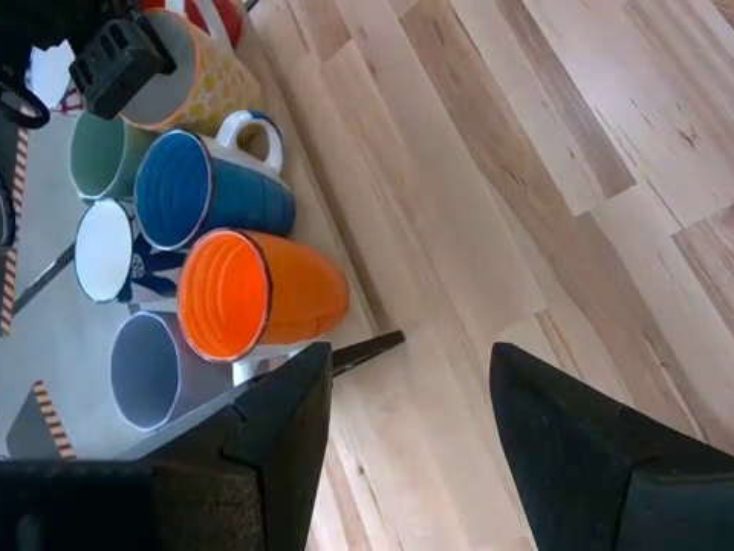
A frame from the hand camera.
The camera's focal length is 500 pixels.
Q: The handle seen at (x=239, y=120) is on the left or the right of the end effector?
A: left
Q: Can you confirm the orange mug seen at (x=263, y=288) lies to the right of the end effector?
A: no
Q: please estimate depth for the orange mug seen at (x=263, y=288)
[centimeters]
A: approx. 29.8 cm
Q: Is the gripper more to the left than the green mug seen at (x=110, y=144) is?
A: no
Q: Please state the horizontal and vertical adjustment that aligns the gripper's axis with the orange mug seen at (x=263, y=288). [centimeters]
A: left: 7.7 cm and down: 5.1 cm
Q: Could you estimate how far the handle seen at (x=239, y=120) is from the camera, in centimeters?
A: approx. 34.7 cm
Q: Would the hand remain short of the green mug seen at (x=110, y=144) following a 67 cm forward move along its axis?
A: no
